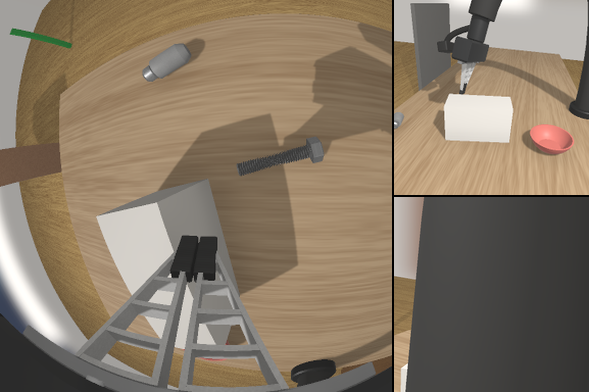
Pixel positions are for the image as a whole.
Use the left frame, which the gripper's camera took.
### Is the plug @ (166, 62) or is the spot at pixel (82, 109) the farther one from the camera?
The spot at pixel (82, 109)

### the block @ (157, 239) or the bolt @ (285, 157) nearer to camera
The block

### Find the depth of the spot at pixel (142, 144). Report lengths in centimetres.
19.9cm

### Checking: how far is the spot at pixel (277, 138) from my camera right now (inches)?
5.7in

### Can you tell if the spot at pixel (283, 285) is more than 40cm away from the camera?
No

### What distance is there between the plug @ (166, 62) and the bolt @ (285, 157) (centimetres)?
14.0cm

